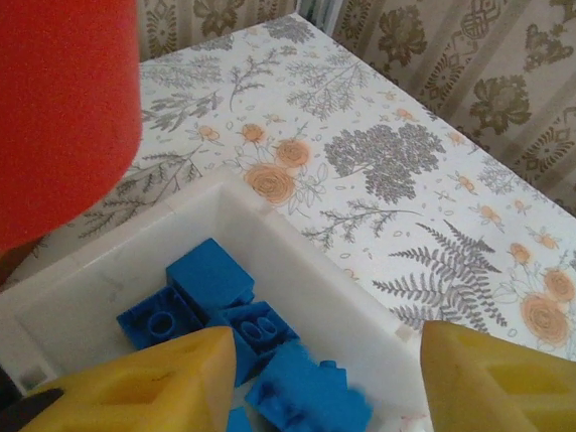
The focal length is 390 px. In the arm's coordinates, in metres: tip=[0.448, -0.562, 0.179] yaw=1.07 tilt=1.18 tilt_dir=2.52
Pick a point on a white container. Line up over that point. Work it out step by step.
White container: pixel (297, 250)
Spot straight below the gripper: below the image
Error right in the image ≈ 0.004 m
Error up in the image ≈ 0.072 m
Image right, in the arm's axes = (cos(yaw), sin(yaw)) = (cos(1.07), sin(1.07)) = (0.480, 0.877)
Image up, in the arm's axes = (-sin(yaw), cos(yaw)) = (-0.877, 0.480)
Move = error right × image right + error up × image up = 0.004 × (0.480, 0.877) + 0.072 × (-0.877, 0.480) = (-0.061, 0.038) m
Target = tip + move = (0.448, -0.562) + (-0.061, 0.038) = (0.387, -0.524) m
Length of the move = √((-0.061)² + 0.038²) = 0.072 m
Lined up before moving (within 0.02 m)? 0.072 ≥ 0.02, so no
